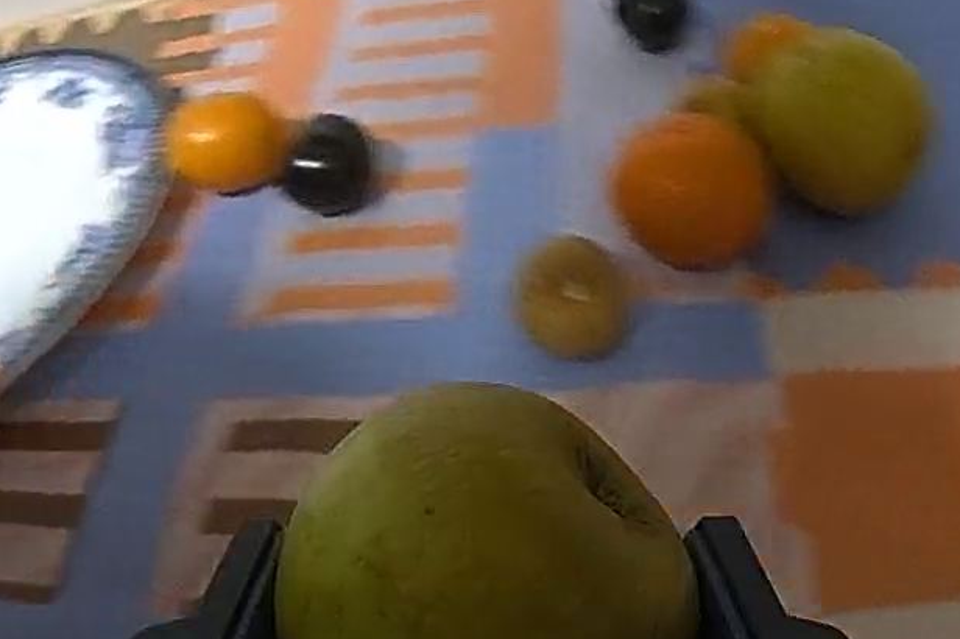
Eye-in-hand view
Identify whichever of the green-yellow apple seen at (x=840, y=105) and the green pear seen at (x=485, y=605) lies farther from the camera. the green-yellow apple
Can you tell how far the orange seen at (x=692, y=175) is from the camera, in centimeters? 22.8 cm
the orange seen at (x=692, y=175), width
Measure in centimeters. 4.0 cm
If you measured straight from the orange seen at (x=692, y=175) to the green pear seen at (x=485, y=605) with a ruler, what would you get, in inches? 6.2 in
